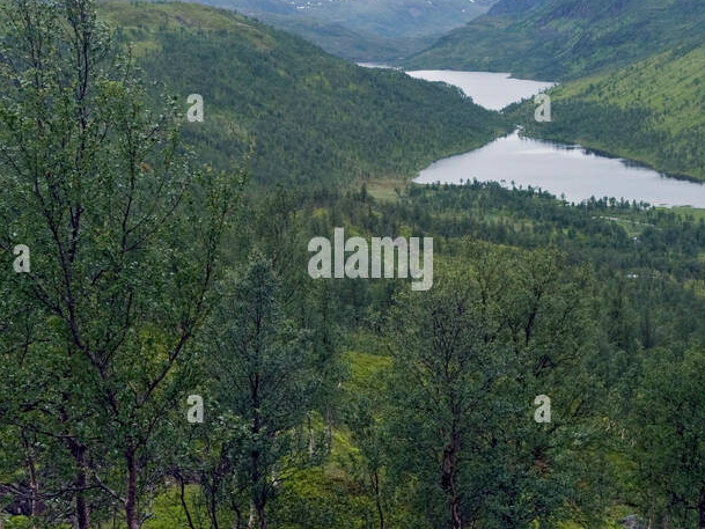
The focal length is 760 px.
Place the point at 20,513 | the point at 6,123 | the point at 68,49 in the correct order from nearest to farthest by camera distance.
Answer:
the point at 6,123 < the point at 68,49 < the point at 20,513

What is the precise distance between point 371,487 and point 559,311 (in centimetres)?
1546

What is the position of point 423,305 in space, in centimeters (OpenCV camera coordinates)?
(325, 191, 3447)

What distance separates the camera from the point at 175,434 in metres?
24.5

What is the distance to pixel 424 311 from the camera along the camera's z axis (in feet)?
113

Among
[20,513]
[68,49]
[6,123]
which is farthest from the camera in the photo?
[20,513]

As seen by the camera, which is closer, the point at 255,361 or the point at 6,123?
the point at 6,123

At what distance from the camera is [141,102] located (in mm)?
25815

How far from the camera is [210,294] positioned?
26175 mm

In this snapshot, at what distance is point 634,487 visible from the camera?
5570 cm

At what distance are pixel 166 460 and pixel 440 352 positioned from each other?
1405cm

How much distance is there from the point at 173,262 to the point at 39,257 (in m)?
4.14

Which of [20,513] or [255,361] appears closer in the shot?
[255,361]

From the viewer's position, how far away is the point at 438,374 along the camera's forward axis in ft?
113

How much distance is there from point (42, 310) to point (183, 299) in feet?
14.7

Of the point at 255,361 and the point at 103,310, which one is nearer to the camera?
the point at 103,310

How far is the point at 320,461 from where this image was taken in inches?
1429

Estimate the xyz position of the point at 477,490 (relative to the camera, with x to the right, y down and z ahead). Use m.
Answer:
(5.84, 10.56, 34.55)

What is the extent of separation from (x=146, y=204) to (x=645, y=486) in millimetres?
45249

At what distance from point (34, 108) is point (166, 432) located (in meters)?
11.2

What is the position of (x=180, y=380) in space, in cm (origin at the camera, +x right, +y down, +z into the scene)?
(-578, 393, 2539)

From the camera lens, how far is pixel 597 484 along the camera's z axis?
3988 cm

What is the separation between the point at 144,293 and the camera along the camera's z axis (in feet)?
80.9
